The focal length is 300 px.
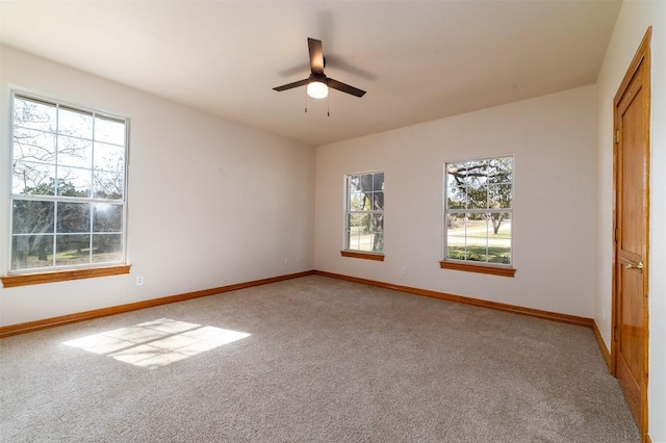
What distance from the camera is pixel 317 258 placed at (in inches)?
249

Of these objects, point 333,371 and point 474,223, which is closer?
point 333,371

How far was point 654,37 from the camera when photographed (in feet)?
5.07

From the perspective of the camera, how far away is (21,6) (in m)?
2.32

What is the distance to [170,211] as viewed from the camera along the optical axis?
4129mm

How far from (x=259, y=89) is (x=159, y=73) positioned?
1085mm

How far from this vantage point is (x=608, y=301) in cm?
261

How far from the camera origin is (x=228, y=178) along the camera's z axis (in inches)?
190

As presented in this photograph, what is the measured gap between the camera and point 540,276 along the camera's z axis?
3.73m

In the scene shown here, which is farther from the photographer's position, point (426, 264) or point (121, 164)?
point (426, 264)

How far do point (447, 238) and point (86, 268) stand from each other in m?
4.76

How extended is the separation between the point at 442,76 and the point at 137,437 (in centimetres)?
391

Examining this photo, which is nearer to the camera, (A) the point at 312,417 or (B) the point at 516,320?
(A) the point at 312,417

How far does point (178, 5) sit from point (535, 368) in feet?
13.1

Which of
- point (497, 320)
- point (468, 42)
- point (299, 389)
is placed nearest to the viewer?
point (299, 389)

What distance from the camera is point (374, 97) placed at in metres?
3.80

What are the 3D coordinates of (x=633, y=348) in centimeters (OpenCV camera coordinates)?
(193, 82, 191)

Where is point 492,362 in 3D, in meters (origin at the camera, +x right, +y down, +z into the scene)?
(1.34, 1.18, 2.49)

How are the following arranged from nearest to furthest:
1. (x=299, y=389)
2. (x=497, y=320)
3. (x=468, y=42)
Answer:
(x=299, y=389) < (x=468, y=42) < (x=497, y=320)

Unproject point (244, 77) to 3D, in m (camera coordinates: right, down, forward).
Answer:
(-1.00, -1.63, 3.34)

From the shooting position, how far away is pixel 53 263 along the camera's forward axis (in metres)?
3.22

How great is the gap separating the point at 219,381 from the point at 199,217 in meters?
2.88

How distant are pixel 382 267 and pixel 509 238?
206cm
